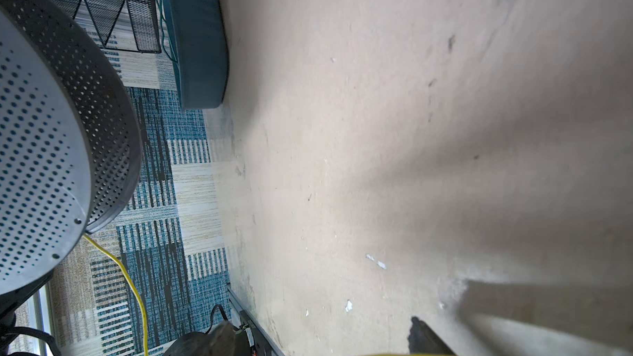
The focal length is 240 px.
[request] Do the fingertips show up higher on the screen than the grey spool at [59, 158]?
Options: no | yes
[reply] no
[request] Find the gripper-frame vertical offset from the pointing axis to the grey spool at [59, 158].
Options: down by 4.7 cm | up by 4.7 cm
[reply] up by 4.7 cm
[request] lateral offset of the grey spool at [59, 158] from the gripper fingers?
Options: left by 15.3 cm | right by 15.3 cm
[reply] left by 15.3 cm
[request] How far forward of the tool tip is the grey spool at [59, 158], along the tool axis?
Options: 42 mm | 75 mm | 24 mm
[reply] 75 mm
